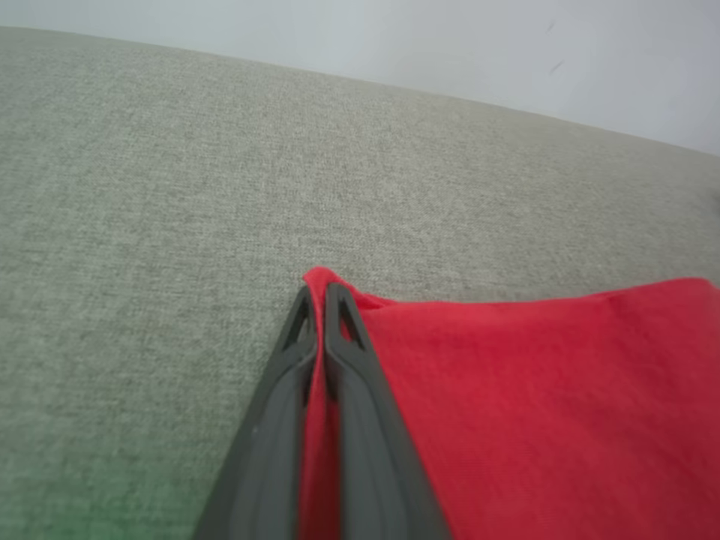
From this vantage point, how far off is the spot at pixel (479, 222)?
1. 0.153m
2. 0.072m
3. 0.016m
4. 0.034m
1.
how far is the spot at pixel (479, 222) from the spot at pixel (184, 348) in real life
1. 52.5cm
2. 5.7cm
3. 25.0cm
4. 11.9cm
4.
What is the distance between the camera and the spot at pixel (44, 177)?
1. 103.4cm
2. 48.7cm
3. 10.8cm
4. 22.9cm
3.
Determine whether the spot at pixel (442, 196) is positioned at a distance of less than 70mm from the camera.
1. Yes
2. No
2.
